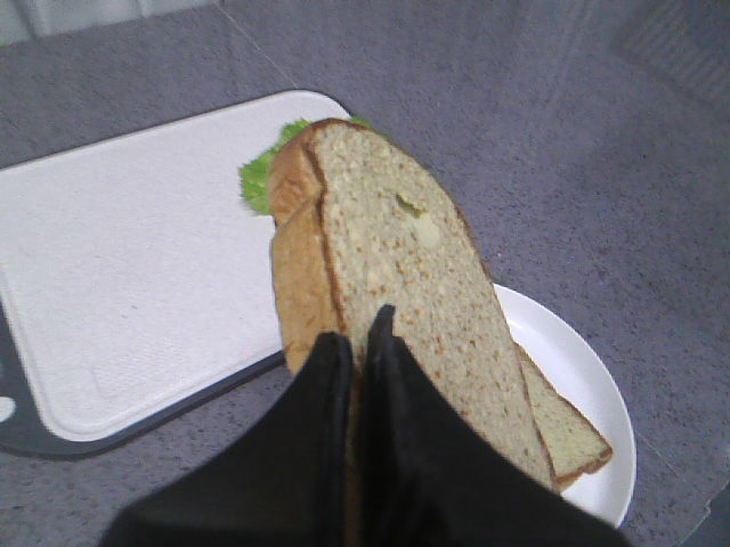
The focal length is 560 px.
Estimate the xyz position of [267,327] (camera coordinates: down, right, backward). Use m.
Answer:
(0.051, -0.064, -0.361)

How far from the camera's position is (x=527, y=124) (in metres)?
0.556

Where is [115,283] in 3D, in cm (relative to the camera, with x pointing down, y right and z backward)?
(2.3, -16.5, -37.2)

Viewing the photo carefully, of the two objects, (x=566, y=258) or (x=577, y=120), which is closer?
(x=566, y=258)

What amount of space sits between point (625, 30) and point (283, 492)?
31.38 inches

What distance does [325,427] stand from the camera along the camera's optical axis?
82 mm

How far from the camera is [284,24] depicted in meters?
0.637

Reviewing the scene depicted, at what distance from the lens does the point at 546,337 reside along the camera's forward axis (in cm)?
37.0

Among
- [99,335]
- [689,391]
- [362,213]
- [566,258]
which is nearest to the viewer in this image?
[362,213]

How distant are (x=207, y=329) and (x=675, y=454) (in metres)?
0.296

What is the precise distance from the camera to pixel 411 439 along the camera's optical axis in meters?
0.077

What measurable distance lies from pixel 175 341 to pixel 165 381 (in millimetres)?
27

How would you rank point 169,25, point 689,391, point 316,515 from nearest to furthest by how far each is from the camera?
point 316,515, point 689,391, point 169,25

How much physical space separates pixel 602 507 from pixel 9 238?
0.407 meters

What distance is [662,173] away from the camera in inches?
20.63

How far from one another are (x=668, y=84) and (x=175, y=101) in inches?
20.98

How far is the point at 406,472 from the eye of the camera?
0.071m

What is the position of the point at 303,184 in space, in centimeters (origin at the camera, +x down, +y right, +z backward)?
(-1.6, -1.5, -13.8)

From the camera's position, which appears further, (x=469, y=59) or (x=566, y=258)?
(x=469, y=59)

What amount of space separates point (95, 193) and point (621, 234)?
0.416 m

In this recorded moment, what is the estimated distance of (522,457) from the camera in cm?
17.4

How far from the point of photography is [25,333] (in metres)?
0.340

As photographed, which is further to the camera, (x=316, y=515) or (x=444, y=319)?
(x=444, y=319)
